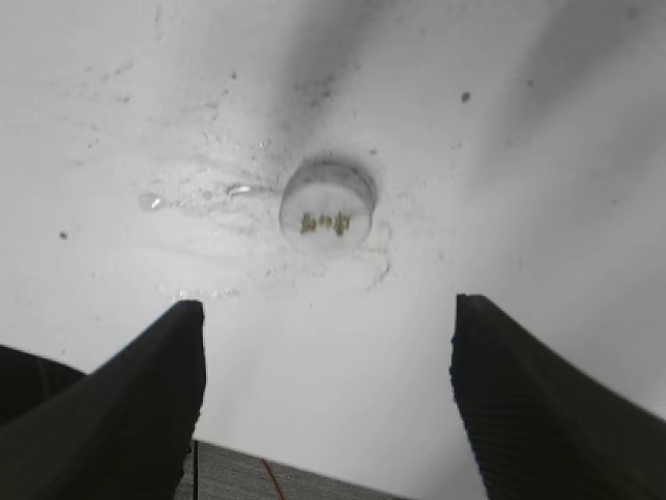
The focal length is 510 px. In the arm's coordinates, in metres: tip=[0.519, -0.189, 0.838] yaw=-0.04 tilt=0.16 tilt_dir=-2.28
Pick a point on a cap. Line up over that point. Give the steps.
Cap: at (327, 205)
Where the gripper would land: (342, 235)
Offset right in the picture ≈ -0.004 m
Offset up in the picture ≈ 0.010 m
Picture right, in the arm's axes = (cos(yaw), sin(yaw)) = (cos(-0.04), sin(-0.04)) = (0.999, -0.040)
Picture up, in the arm's axes = (-sin(yaw), cos(yaw)) = (0.040, 0.999)
Move = offset right · picture right + offset up · picture up = -0.004 · (0.999, -0.040) + 0.010 · (0.040, 0.999) = (-0.004, 0.010) m
Goal = tip + move = (0.519, -0.189) + (-0.004, 0.010) = (0.515, -0.179) m
Length of the move = √((-0.004)² + 0.010²) = 0.011 m
Lined up before moving (within 0.02 m)? 0.011 < 0.02, so yes
